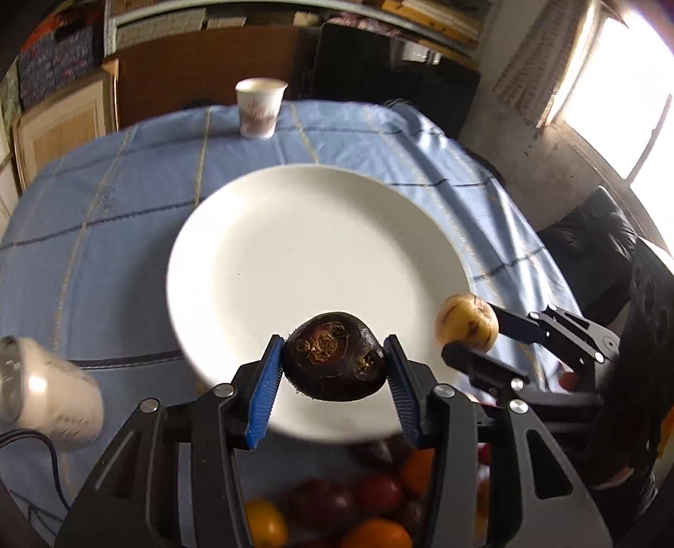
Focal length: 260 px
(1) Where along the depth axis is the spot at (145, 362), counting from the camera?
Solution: Close to 15.2 cm.
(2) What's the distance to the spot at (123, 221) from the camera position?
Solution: 21.1 cm.
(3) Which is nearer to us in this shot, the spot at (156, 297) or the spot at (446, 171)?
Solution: The spot at (156, 297) is the nearer one.
